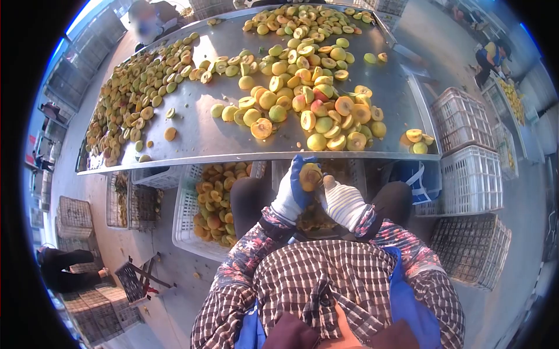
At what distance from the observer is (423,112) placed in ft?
1.853

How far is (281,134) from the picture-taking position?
22.46 inches

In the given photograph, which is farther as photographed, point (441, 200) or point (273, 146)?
point (441, 200)

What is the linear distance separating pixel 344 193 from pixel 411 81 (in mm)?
679

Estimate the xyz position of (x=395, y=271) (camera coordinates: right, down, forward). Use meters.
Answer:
(0.167, 0.154, 0.240)

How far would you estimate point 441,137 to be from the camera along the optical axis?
650 millimetres

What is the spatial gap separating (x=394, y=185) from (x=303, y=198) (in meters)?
0.282

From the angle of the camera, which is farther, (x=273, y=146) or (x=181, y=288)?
(x=181, y=288)

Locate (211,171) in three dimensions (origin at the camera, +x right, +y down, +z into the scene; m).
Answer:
(-0.430, -0.046, 0.831)

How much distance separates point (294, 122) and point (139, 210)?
3.399 feet

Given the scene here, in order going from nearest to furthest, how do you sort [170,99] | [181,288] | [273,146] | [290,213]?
[290,213]
[273,146]
[170,99]
[181,288]

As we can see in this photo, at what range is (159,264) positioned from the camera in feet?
2.782

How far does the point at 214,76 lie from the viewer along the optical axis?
647mm

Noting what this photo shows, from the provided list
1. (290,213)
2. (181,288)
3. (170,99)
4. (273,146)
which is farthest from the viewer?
(181,288)

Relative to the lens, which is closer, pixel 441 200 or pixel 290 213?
pixel 290 213

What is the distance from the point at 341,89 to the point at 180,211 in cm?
85.3

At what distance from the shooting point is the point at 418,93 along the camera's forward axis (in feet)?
1.876

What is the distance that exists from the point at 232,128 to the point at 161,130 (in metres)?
0.371

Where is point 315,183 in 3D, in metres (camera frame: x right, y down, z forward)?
(0.045, 0.008, 0.417)

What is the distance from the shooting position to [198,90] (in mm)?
635

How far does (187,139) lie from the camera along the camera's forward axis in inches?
22.76

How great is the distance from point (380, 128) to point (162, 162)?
80.2 cm

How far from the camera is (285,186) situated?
1.265 feet
